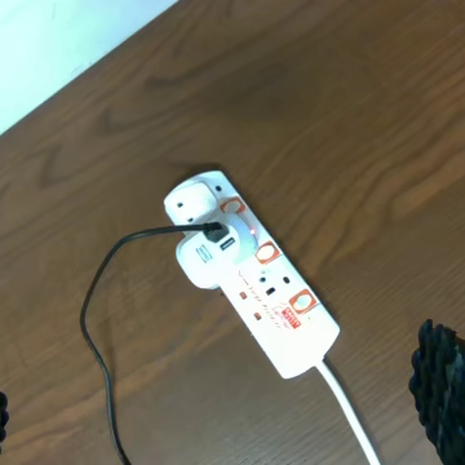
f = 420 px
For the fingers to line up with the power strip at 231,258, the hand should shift 3.2 cm right.
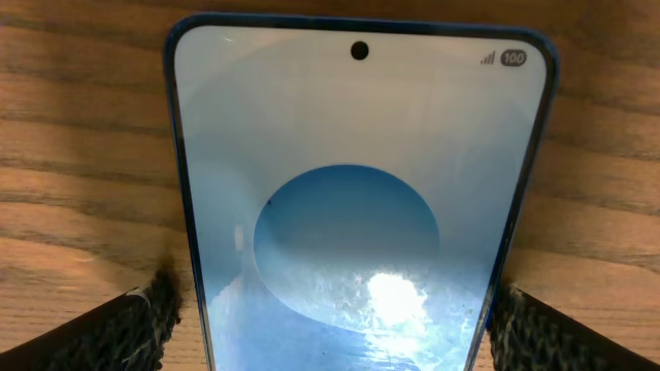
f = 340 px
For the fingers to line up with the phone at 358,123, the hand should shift 0.6 cm right.
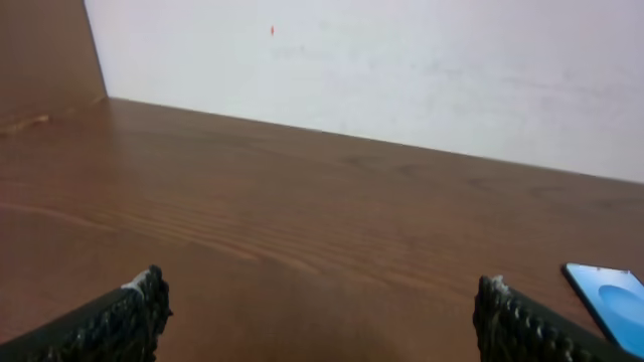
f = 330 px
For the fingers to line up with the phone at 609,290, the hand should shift 29.1 cm right.
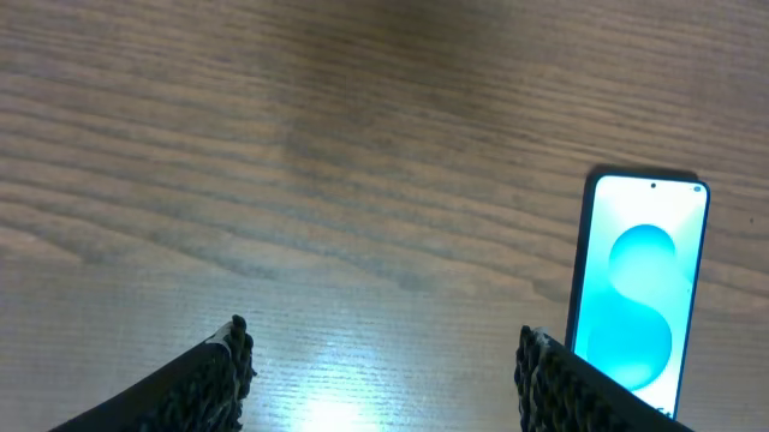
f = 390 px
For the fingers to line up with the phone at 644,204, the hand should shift 14.8 cm right.
